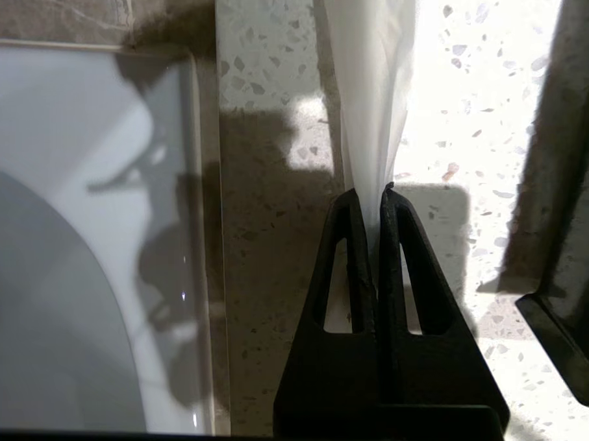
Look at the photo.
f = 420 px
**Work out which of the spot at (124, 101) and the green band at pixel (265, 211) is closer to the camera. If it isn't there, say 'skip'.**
skip

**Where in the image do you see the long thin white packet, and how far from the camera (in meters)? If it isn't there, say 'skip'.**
(371, 83), 0.117 m

